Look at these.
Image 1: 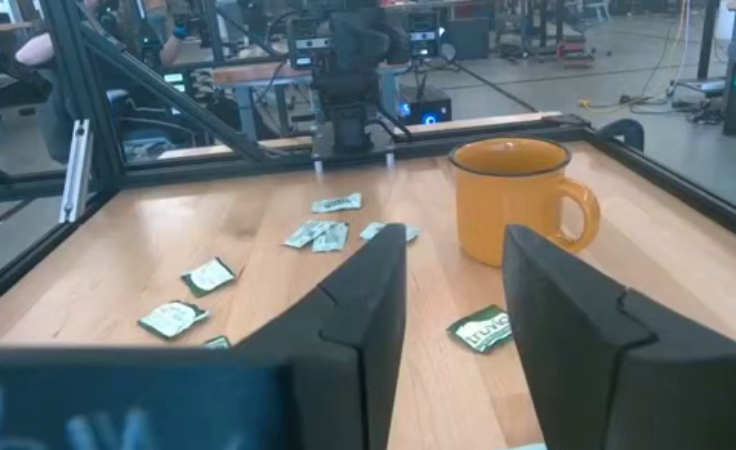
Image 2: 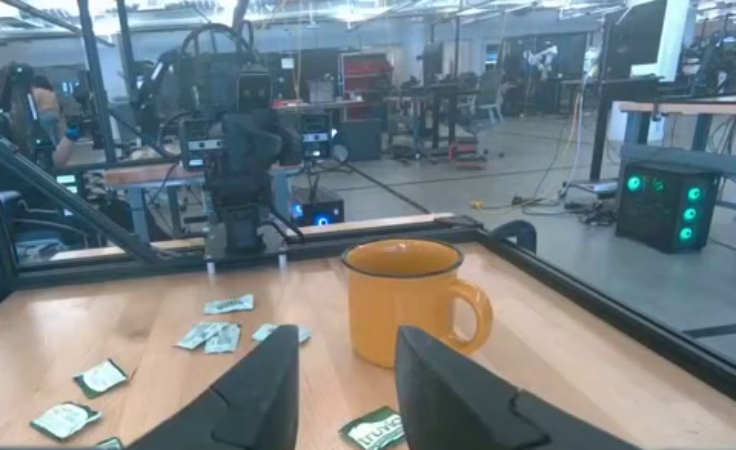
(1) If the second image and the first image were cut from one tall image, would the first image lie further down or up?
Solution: down
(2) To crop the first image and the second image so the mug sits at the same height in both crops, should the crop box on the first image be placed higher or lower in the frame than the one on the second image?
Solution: higher
